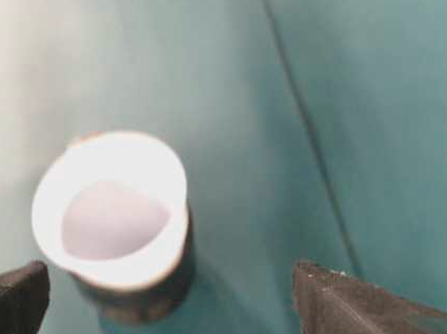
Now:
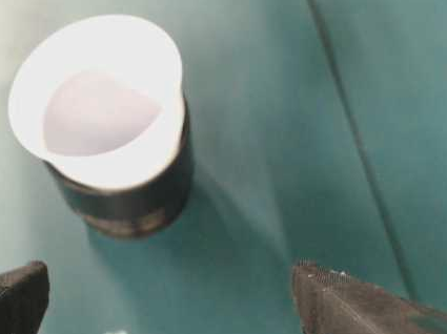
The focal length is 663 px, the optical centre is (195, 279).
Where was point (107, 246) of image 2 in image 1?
[117, 332]
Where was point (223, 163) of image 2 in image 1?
[223, 255]
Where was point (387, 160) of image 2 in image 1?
[371, 253]
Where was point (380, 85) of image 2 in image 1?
[364, 184]
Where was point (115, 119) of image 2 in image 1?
[126, 222]
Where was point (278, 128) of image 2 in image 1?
[272, 224]
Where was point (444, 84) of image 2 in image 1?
[422, 184]
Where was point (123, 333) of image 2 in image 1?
out of view
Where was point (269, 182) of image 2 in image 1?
[265, 273]
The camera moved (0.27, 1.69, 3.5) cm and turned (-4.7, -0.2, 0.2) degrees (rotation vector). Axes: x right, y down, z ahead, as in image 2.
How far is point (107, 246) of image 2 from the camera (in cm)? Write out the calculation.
Match in image 1: (117, 332)
Lens distortion: small
With the camera's turn undone = (117, 332) rotated by (4.7, 0.2, -0.2) degrees = (120, 278)
Parallax in y = 278 - 246 = 32 px
Pixels from centre = 278 - 279 = -1 px
Depth = (focal length × move down - pixels from centre × move ahead) / parallax = (663 × 1.69 - (-1) × 3.5) / 32 = (1120.47 - (-3.5)) / 32 = 1123.97 / 32 = 35.1 cm
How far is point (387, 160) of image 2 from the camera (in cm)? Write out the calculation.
Match in image 1: (371, 253)
Lens distortion: small
With the camera's turn undone = (371, 253) rotated by (4.7, 0.2, -0.2) degrees = (374, 198)
Parallax in y = 198 - 160 = 38 px
Pixels from centre = 198 - 279 = -81 px
Depth = (focal length × move down - pixels from centre × move ahead) / parallax = (663 × 1.69 - (-81) × 3.5) / 38 = (1120.47 - (-283.5)) / 38 = 1403.97 / 38 = 36.9 cm
